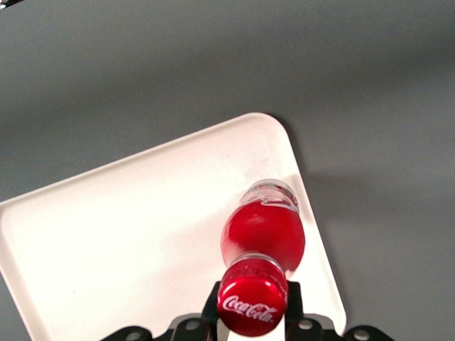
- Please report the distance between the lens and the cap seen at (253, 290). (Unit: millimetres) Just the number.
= 119
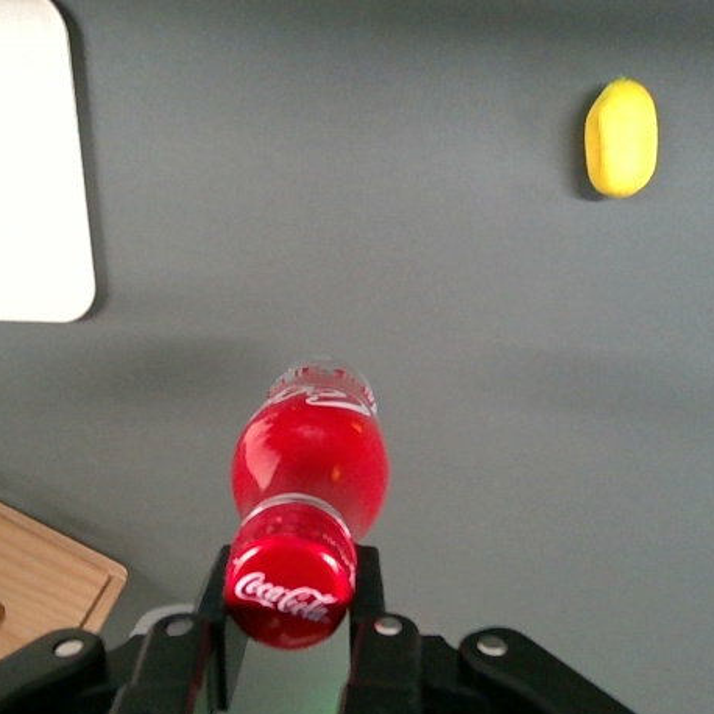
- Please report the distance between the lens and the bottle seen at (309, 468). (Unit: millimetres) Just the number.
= 167
